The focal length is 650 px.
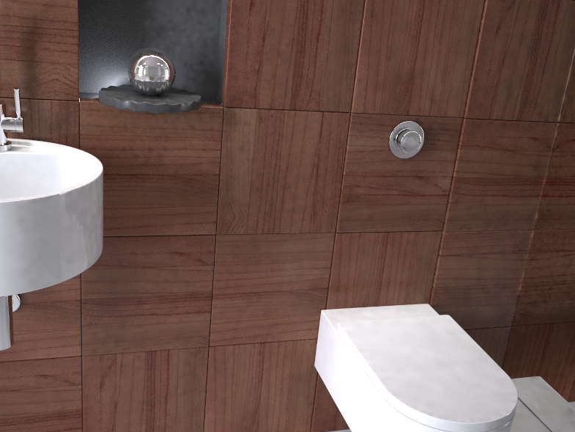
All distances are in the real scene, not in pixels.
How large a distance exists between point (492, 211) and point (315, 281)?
538 mm

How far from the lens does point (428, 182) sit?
1.72m

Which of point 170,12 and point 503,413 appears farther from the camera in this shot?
point 170,12

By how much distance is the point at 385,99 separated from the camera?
160 cm

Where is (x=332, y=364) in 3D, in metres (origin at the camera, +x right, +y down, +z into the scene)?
(0.12, 0.39, 1.69)

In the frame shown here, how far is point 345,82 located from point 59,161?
68 centimetres

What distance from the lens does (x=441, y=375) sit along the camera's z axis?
147cm

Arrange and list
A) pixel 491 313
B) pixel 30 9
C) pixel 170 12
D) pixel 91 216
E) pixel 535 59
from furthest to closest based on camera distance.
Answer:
pixel 491 313 > pixel 535 59 > pixel 170 12 > pixel 30 9 > pixel 91 216

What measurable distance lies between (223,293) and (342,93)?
1.92 ft

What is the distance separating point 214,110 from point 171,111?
0.49 ft

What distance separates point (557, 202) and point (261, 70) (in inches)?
35.5

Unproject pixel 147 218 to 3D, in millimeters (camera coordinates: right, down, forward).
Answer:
(-331, 7, 1547)

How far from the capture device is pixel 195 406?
69.8 inches

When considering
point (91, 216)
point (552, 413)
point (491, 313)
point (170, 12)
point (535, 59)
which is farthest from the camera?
point (491, 313)

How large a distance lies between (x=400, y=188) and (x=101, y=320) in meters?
0.83

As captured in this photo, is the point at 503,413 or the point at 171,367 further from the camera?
the point at 171,367

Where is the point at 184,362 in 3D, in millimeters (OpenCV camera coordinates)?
(-268, 383, 1714)

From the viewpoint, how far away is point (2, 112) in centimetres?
132

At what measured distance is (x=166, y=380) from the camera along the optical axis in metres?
1.72

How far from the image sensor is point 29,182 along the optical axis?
136 cm

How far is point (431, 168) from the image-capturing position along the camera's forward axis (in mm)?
1708

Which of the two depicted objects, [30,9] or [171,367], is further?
[171,367]

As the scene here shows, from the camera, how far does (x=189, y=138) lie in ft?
4.94
